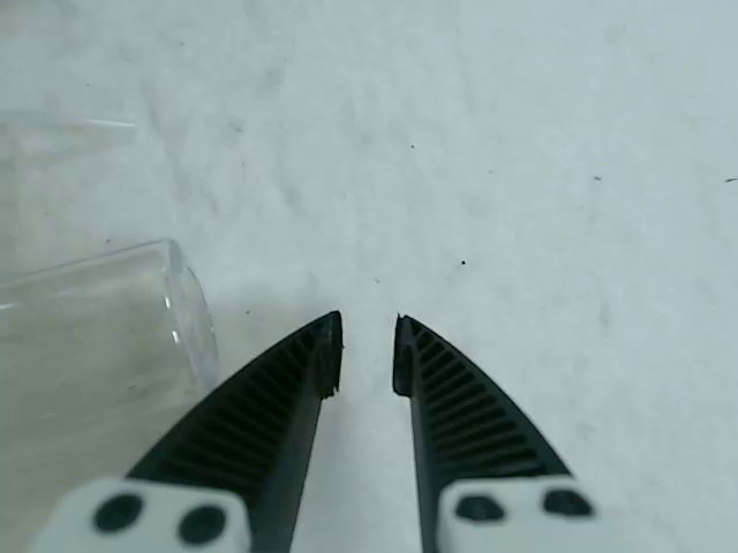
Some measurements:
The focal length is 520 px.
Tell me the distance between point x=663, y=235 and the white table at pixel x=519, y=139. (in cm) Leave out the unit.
5.6

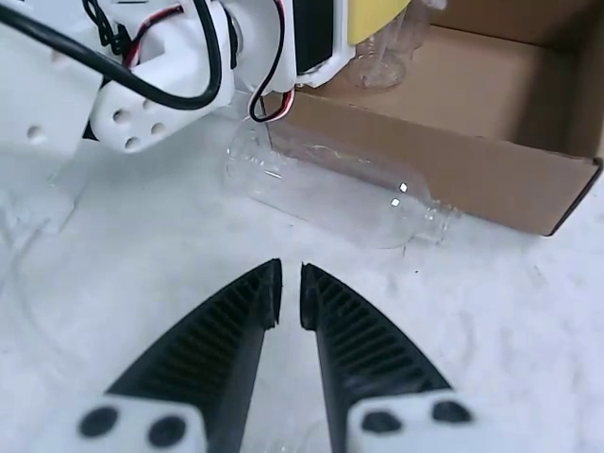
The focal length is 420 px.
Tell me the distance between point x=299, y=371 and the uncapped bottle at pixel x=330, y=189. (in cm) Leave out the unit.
9.7

